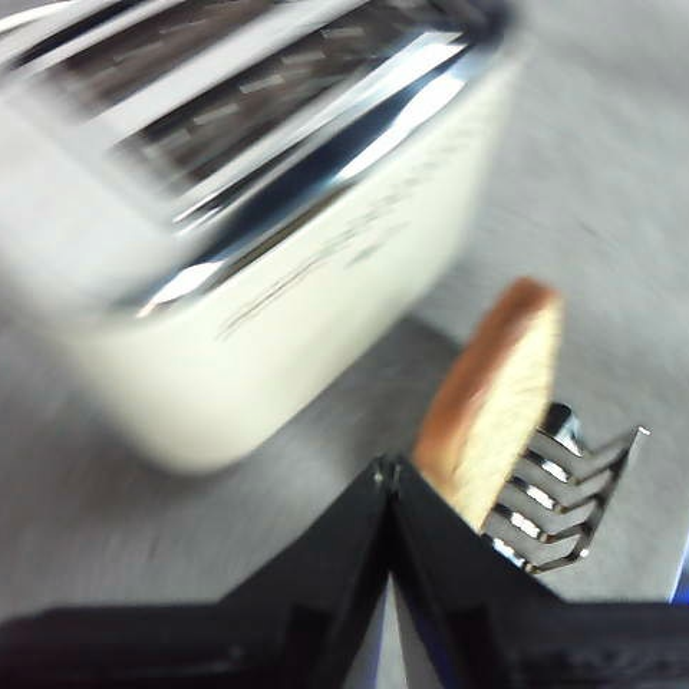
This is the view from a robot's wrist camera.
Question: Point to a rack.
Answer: column 566, row 480

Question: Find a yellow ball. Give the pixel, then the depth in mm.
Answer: not found

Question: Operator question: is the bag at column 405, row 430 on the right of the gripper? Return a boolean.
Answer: no bag in this image

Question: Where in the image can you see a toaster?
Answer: column 249, row 273

